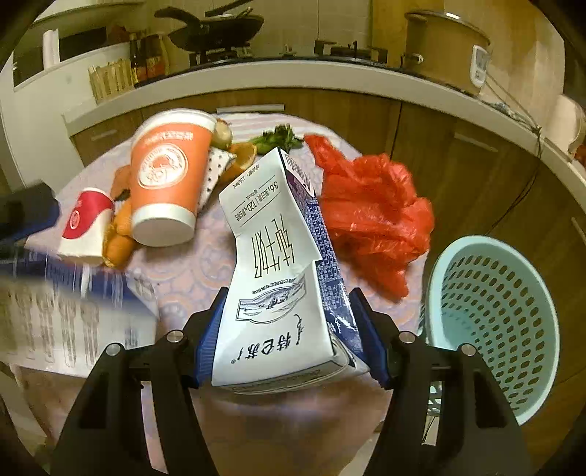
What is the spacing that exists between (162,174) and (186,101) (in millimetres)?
371

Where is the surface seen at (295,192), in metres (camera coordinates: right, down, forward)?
(0.001, -0.024, 0.116)

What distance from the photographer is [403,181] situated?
11.8cm

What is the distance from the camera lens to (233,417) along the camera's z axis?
92 mm

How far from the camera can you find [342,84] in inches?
12.90

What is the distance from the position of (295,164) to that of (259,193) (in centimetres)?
2.8

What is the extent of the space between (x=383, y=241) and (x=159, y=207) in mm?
148

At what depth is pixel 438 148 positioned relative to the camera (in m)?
0.384

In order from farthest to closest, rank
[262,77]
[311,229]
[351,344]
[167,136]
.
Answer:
[262,77] → [167,136] → [311,229] → [351,344]

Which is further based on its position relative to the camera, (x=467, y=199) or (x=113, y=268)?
(x=467, y=199)

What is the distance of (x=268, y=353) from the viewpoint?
6.9cm

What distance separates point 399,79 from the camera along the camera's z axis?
29.5 cm

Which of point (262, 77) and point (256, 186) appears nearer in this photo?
point (256, 186)

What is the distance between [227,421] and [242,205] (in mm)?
129

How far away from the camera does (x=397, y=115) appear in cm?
35.8

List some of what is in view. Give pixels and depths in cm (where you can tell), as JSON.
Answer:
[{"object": "perforated pale-blue basket", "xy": [491, 322]}, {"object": "creased white milk carton", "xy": [278, 278], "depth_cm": 10.3}, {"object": "crumpled red plastic bag", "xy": [370, 212], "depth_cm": 13.8}, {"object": "tall orange paper cup", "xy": [169, 183], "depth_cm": 14.1}, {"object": "round worktop", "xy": [190, 271], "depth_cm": 15.7}]

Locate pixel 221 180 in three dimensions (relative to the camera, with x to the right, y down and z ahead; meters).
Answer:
(-0.071, -0.058, 0.212)

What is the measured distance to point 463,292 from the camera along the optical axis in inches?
11.91
